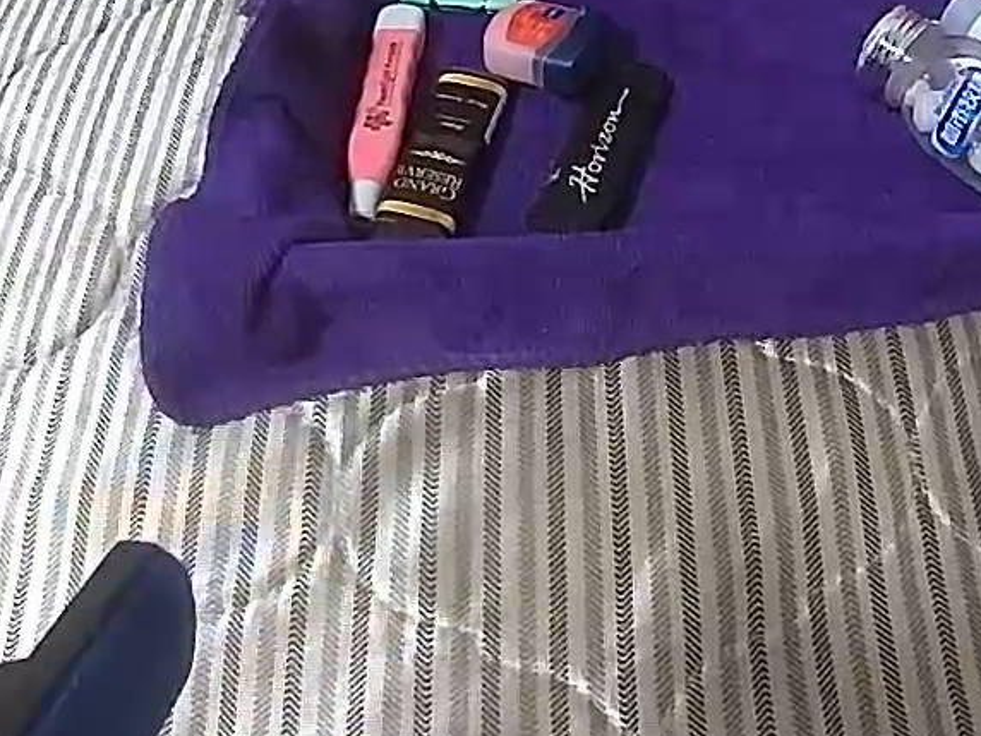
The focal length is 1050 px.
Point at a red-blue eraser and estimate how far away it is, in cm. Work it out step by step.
Location: (542, 42)
Edge pixels: (485, 28), (603, 61)
Size in the image = √((603 − 485)² + (61 − 28)²) = 123 px
Physical size ≈ 3.9 cm
Distance = focal length × physical size / size in the image = 1050 × 3.9 / 123 = 33.3 cm
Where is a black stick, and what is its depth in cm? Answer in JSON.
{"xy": [602, 153], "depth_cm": 30.8}
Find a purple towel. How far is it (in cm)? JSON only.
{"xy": [757, 256], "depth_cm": 26.3}
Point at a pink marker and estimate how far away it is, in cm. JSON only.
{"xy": [383, 110], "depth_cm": 31.6}
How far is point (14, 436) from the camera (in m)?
0.265
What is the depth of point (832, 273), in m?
0.270
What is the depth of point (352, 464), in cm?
26.6
